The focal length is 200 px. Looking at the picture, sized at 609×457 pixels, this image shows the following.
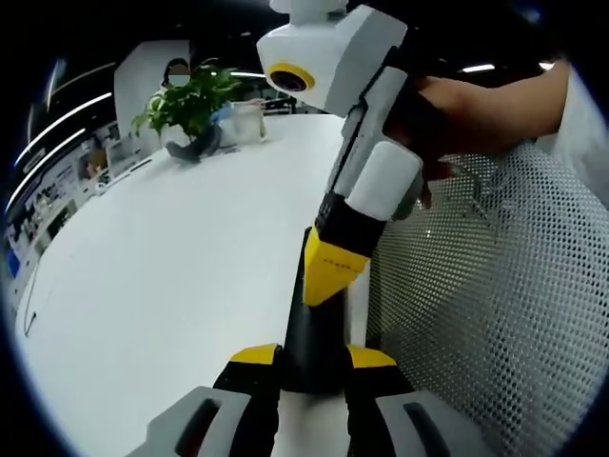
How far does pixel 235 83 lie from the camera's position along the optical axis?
1.509 ft

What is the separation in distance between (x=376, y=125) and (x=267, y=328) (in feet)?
0.473

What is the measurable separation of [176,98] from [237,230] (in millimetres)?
542

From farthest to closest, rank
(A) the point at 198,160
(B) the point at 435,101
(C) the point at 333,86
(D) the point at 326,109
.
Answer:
(A) the point at 198,160 → (D) the point at 326,109 → (C) the point at 333,86 → (B) the point at 435,101

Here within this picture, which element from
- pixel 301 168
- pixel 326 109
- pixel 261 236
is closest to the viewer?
pixel 326 109

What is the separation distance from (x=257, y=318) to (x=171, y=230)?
0.192 m

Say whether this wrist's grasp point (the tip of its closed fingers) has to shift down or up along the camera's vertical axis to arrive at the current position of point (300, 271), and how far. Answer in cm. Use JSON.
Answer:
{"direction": "up", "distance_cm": 2.8}

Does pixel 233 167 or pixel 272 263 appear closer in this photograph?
pixel 272 263

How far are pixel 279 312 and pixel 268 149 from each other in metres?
0.456

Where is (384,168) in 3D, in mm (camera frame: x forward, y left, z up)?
(74, -28, 30)

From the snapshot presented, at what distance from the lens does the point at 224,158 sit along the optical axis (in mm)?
453

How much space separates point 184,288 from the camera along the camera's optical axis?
0.161 meters

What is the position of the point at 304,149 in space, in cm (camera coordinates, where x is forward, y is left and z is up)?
(47.2, 2.7, 23.9)

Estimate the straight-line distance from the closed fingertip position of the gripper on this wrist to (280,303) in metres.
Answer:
0.040

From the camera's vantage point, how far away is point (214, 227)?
0.759ft

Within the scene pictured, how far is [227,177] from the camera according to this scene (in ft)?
1.146

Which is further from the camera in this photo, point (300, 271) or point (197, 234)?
point (197, 234)

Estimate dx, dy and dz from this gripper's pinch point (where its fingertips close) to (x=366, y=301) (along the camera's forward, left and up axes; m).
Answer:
(0.030, -0.045, 0.004)

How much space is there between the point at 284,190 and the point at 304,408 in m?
0.273

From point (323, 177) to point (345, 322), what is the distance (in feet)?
0.837

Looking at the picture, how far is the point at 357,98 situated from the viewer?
101 mm

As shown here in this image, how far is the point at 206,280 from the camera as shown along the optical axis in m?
0.170

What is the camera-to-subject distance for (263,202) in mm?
271

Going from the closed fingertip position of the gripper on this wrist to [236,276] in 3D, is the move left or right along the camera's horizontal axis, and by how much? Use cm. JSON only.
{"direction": "left", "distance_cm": 7.0}

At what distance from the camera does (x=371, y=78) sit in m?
0.080

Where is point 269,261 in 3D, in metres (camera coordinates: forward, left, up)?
(0.189, 0.043, -0.017)

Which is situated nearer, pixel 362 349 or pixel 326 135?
pixel 362 349
